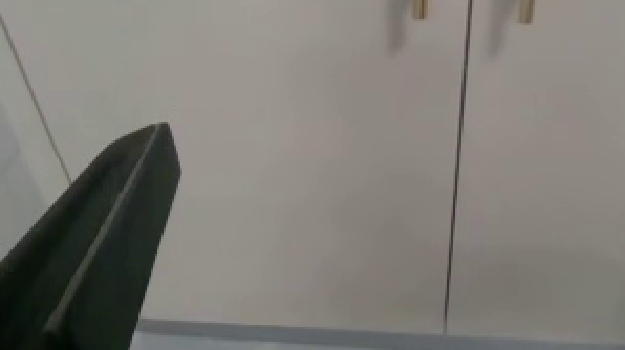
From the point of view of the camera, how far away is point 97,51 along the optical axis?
0.590 m

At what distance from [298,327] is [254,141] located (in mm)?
291

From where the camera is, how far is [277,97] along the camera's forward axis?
1.981ft

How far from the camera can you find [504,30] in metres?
0.534

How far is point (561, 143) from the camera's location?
1.982 feet

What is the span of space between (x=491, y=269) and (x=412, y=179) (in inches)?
6.26

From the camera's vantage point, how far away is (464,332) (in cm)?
81.0

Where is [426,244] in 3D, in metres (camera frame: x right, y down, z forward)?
(0.123, 0.072, 0.714)

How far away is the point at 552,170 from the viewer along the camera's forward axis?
626 millimetres

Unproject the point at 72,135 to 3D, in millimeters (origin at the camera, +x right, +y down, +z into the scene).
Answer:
(-218, -37, 653)

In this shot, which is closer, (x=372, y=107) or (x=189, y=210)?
(x=372, y=107)

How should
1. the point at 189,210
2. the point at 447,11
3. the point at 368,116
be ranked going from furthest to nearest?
the point at 189,210 > the point at 368,116 > the point at 447,11

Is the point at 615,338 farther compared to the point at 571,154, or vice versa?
the point at 615,338

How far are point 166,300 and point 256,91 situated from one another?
32.8 centimetres

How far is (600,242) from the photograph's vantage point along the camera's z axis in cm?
68.3

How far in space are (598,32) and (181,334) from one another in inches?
26.30

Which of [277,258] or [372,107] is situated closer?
[372,107]

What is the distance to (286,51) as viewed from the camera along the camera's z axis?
57.1 cm

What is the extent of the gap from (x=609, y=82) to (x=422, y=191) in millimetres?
202

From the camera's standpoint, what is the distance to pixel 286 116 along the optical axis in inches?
24.31

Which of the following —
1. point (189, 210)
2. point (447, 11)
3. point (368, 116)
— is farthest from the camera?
point (189, 210)

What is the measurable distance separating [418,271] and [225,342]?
322 millimetres

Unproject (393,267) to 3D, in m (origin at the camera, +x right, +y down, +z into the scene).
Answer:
(0.090, 0.100, 0.743)
